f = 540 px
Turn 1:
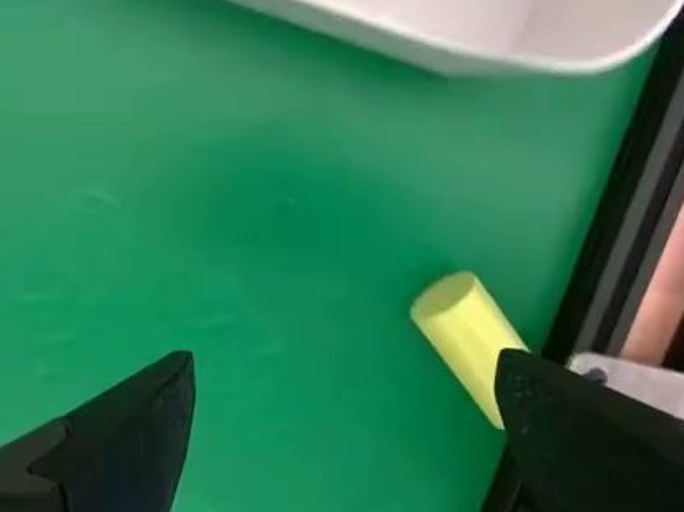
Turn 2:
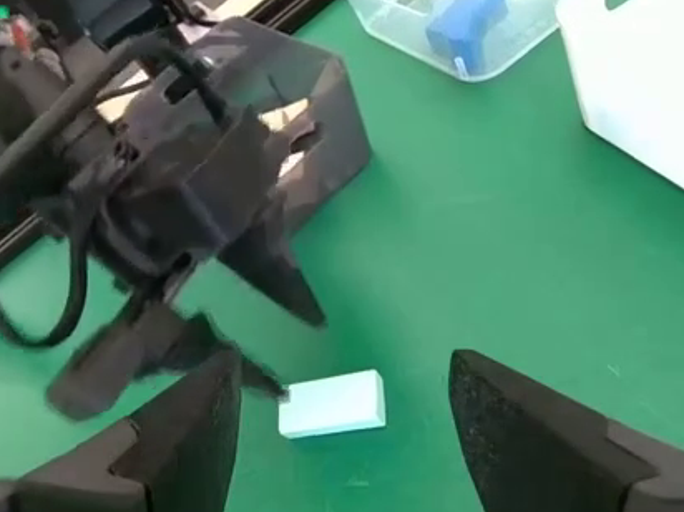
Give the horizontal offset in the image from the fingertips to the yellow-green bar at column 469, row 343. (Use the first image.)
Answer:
Right: 5.9 cm
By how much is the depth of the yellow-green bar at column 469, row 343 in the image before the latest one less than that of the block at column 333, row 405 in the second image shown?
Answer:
9.8 cm
